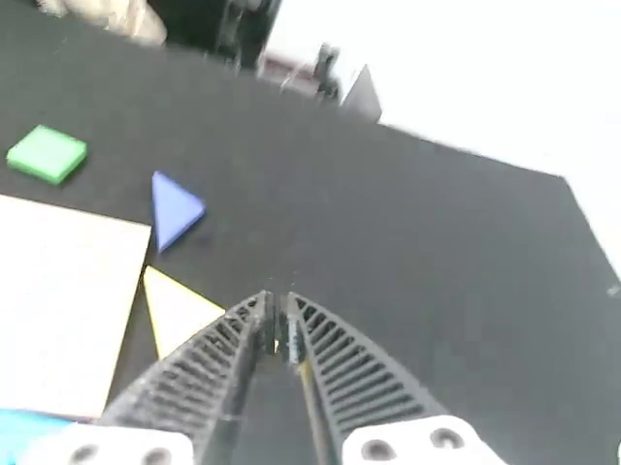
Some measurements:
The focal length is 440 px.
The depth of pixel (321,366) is 9 cm.
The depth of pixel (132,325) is 27 cm.
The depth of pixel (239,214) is 35 cm.
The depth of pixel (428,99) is 131 cm.
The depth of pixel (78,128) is 34 cm.
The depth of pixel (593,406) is 37 cm.
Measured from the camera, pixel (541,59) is 111 cm away.
